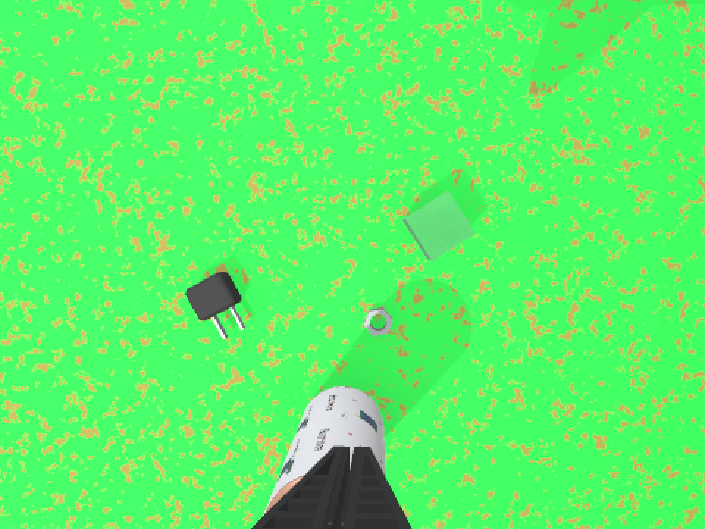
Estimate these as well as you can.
The range from the camera to the plug seen at (215, 299) is 32.5 cm.
Between the can seen at (329, 428) and the nut seen at (382, 329), the one lying at greater depth is the nut.
Taking depth into account, the nut seen at (382, 329) and the cube seen at (438, 227) are 7.5 cm apart.
The camera is separated from the cube seen at (438, 227) by 30.9 cm.
Checking pixel (545, 256) against pixel (360, 419), the farther from the camera turns out to be pixel (545, 256).
